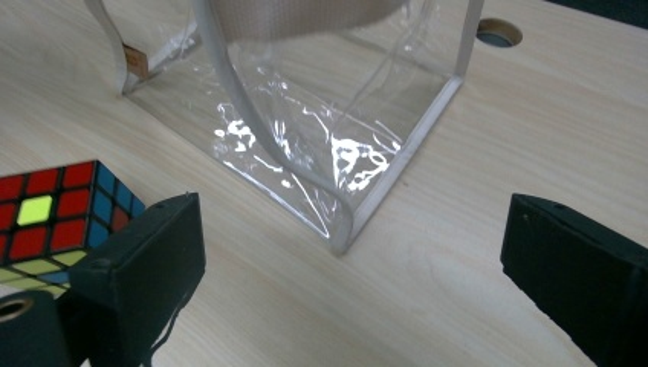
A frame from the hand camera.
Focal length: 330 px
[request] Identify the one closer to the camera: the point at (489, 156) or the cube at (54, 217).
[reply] Going with the cube at (54, 217).
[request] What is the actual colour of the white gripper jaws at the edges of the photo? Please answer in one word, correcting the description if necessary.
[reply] Black
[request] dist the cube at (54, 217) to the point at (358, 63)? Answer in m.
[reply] Somewhere around 0.261 metres.
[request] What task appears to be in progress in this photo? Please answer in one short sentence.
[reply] The gripper appears to be working with a puzzle cube and a clear plastic bag.
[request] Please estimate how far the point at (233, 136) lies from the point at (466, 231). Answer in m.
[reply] About 0.191 metres.
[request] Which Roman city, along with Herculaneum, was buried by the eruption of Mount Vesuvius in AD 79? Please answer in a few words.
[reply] The city of Pompeii
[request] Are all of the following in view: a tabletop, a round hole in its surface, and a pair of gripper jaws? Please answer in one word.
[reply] Yes
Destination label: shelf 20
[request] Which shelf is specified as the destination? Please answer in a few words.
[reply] Shelf 20
